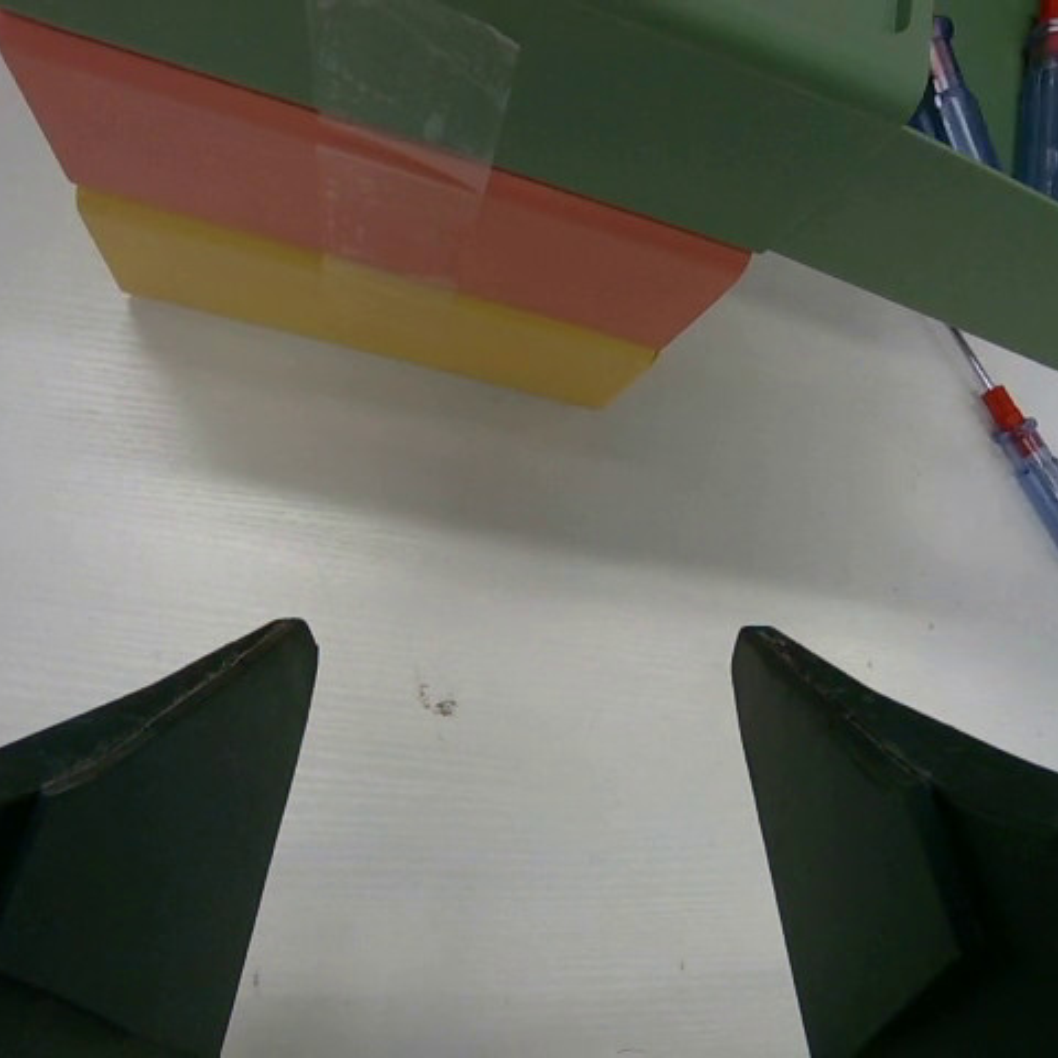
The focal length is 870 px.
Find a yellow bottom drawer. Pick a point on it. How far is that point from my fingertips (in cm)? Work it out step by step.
Where the fingertips would meet: at (523, 641), depth: about 14.9 cm
Yellow bottom drawer: at (175, 258), depth: about 28.6 cm
Forward = object depth - fingertip depth = 28.6 - 14.9 = 13.7 cm
Right of the fingertips: about -12.1 cm
Down from the fingertips: about -11.2 cm
Distance = sqrt(forward^2 + right^2 + down^2) = sqrt(13.7^2 + (-12.1)^2 + (-11.2)^2) = 21.4 cm
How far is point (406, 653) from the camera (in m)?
0.335
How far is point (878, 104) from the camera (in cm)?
17.6
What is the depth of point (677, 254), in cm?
24.0
